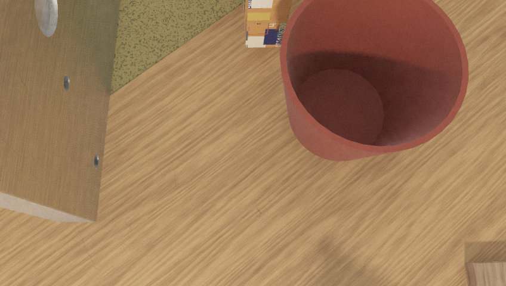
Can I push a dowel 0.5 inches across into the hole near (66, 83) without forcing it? nope
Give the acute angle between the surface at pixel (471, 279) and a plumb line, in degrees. about 0°
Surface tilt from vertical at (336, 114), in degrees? about 90°
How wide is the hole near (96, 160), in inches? about 0.3 inches
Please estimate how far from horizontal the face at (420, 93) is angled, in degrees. about 80°
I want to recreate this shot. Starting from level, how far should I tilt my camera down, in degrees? about 75°
